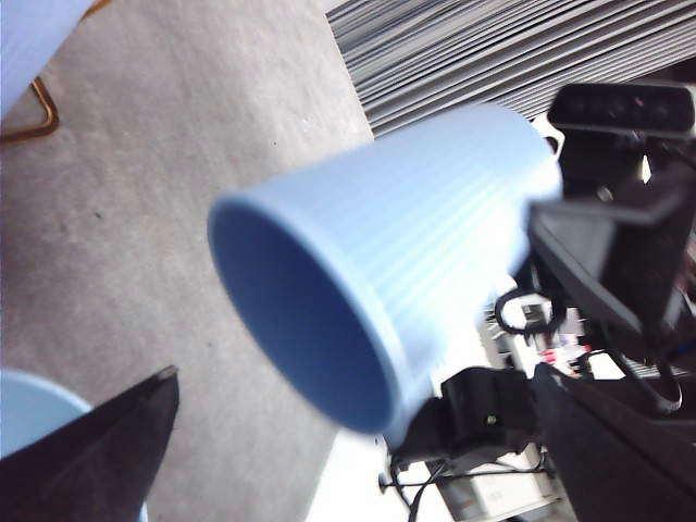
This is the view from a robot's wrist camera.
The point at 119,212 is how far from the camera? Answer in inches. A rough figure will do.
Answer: 11 inches
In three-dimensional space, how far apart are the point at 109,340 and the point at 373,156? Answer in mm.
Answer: 183 millimetres
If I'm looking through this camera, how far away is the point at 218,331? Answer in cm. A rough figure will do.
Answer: 33 centimetres
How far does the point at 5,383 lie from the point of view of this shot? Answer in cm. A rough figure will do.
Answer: 15 centimetres
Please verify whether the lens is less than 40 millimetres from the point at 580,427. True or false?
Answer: false
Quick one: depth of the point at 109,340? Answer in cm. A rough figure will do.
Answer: 25 centimetres
